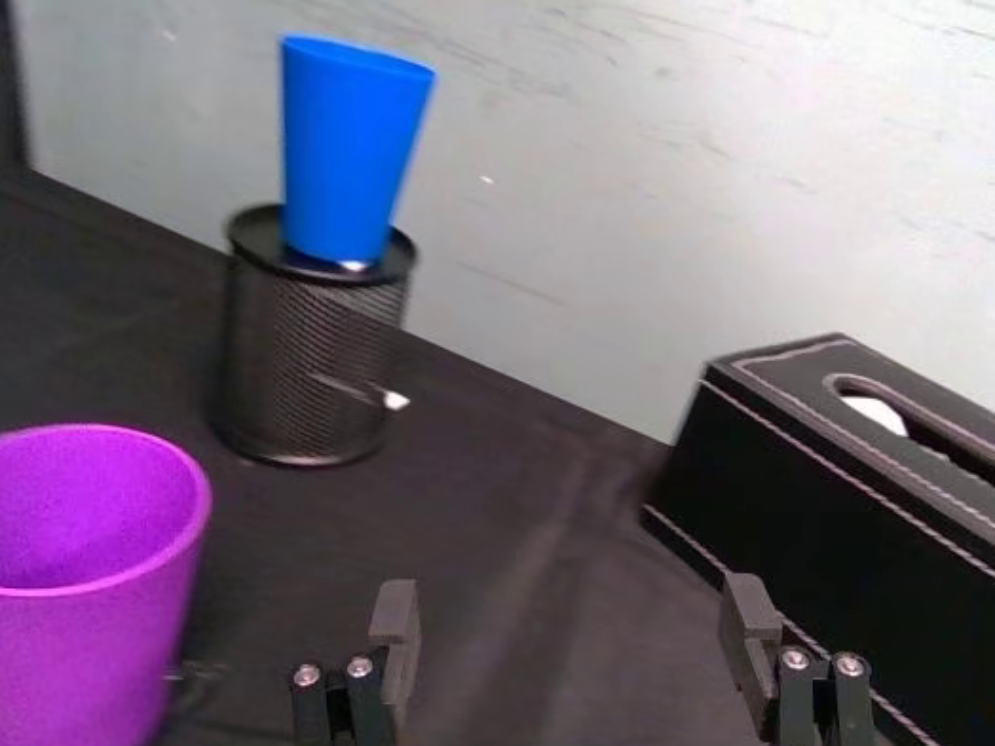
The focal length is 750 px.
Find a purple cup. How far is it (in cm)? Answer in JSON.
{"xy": [63, 591], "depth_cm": 15.5}
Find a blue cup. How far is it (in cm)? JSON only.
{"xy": [350, 141], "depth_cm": 28.6}
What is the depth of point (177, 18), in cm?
80.3
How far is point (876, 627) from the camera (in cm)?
28.2
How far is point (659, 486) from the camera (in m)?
0.36
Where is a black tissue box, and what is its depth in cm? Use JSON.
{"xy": [935, 513], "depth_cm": 25.8}
